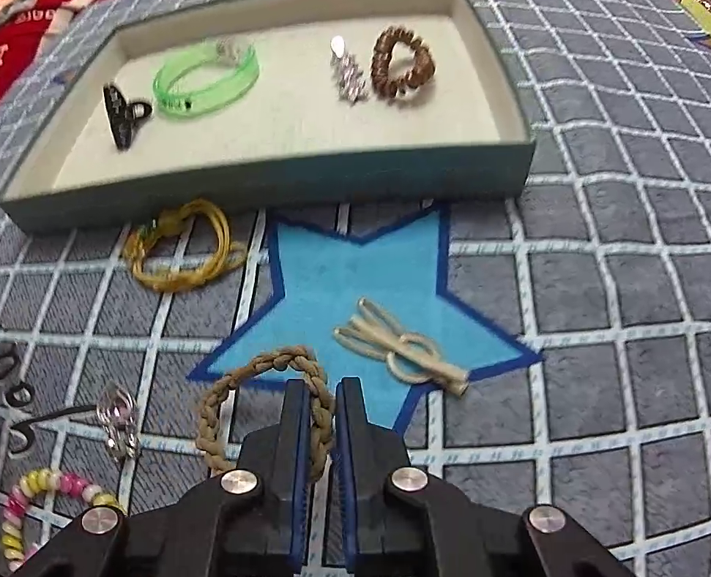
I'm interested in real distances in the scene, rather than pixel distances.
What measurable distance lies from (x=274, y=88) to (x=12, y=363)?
8.86 inches

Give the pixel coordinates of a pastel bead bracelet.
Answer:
(36, 504)

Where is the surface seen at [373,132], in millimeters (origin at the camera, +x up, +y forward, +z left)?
(84, 232, -11)

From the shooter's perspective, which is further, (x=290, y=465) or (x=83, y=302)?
(x=83, y=302)

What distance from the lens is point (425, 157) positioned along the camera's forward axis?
0.18 meters

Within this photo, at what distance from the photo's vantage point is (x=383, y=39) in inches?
9.69

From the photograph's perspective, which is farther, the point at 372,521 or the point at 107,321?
the point at 107,321

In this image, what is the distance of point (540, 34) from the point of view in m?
0.29

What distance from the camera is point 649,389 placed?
0.493ft

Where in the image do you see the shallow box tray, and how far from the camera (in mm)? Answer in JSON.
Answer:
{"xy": [256, 190], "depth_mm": 199}

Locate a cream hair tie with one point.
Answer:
(403, 348)

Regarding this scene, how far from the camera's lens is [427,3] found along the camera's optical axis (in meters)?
0.30

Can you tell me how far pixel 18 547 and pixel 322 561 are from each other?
134 mm

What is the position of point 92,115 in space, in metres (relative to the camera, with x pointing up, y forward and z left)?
(0.133, 0.285, 0.200)

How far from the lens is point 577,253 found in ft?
0.60

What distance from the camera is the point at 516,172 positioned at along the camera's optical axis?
188 millimetres

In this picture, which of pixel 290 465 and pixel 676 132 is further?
pixel 676 132

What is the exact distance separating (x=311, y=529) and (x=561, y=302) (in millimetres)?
131

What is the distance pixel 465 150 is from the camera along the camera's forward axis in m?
0.18

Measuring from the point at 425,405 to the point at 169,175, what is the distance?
0.15m

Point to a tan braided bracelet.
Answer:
(214, 400)
